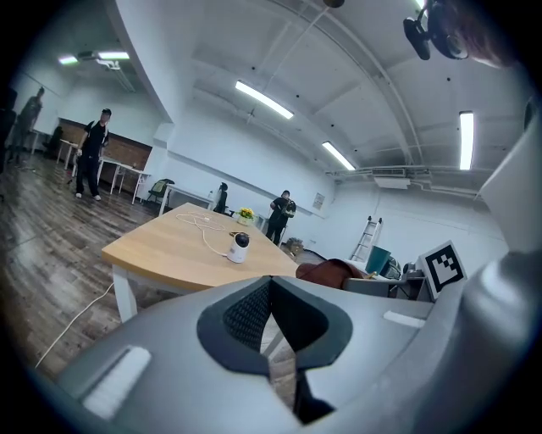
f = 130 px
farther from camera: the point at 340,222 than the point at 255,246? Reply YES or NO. YES
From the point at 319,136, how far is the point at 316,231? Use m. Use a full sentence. The distance from the point at 319,136 to the point at 316,231 is 3.23 metres.
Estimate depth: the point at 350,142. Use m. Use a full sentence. The image puts the point at 350,142 at a depth of 2.81 metres.
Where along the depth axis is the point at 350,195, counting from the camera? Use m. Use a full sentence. The distance from the camera to the point at 350,195 is 4.06 metres.
